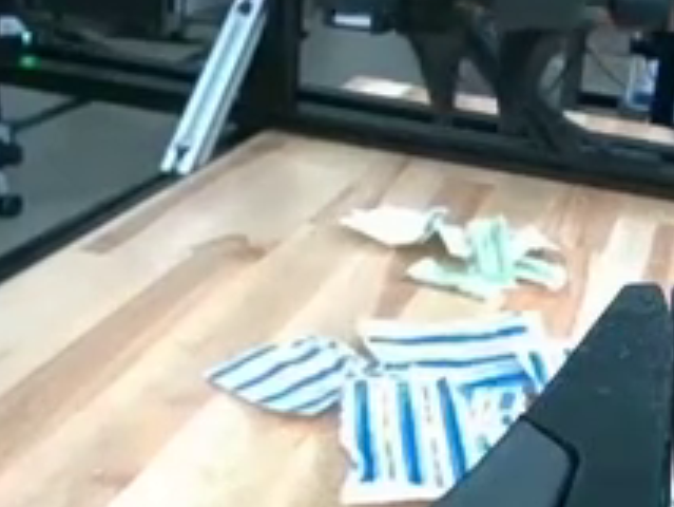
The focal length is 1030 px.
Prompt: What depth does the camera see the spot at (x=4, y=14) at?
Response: Its depth is about 34.0 inches.

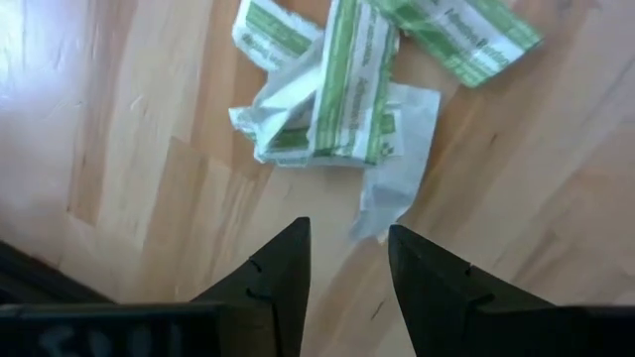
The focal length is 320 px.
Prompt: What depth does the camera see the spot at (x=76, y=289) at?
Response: Its depth is about 7.0 inches.

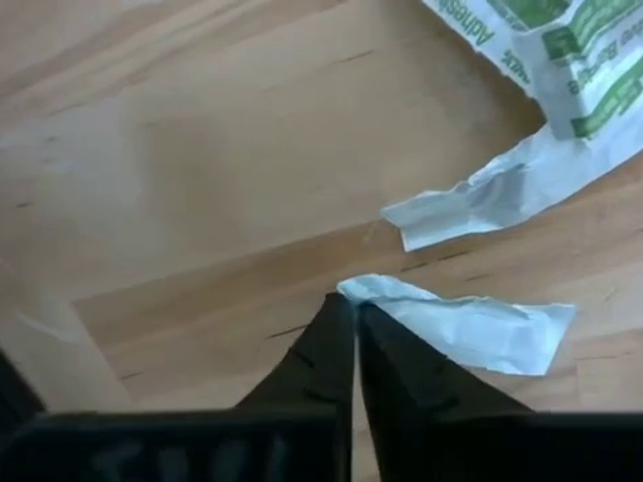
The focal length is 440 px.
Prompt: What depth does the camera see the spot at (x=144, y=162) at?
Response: Its depth is about 3.0 inches.

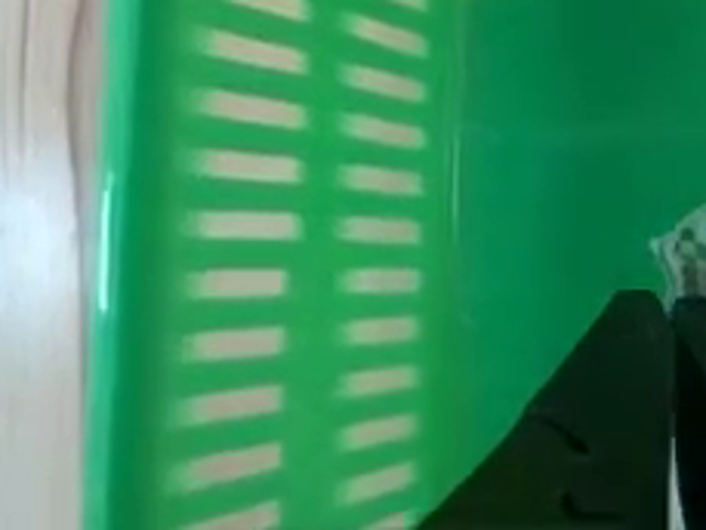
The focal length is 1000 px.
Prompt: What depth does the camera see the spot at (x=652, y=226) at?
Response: Its depth is about 5.4 inches.

